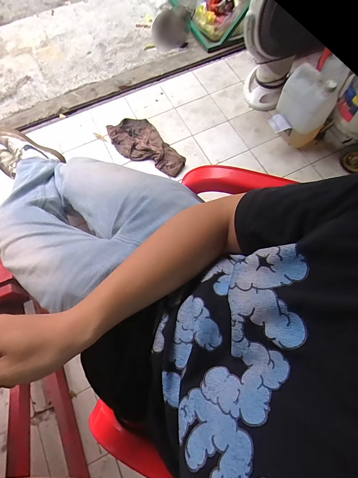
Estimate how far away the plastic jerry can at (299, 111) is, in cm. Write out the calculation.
Endpoints: (321, 73), (282, 137)
Physical span ≈ 30.6 cm
Span in pixels = √((321 − 282)² + (137 − 73)²) = 75 px
Focal length ≈ 270 px
Depth = focal length × physical span / span in pixels = 270 × 30.6 / 75 = 110.2 cm
